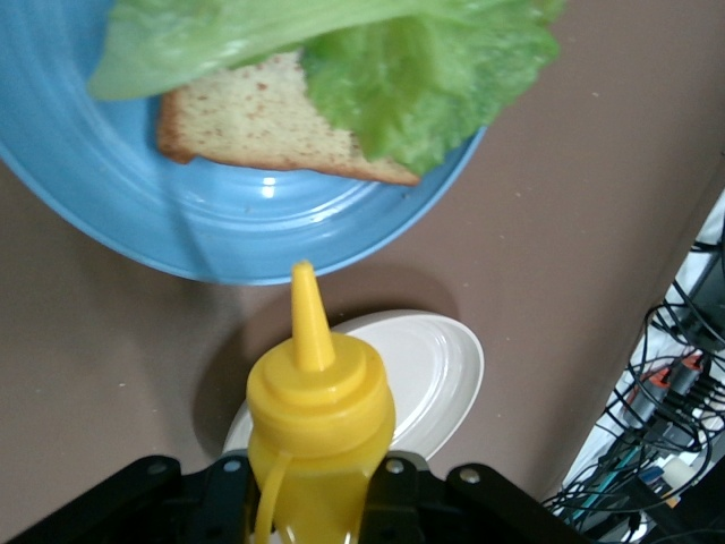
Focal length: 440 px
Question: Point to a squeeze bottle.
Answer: <320, 431>

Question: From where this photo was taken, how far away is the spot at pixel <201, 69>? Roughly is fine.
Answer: Maybe 103 millimeters.

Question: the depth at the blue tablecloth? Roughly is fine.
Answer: There isn't a blue tablecloth in this view.

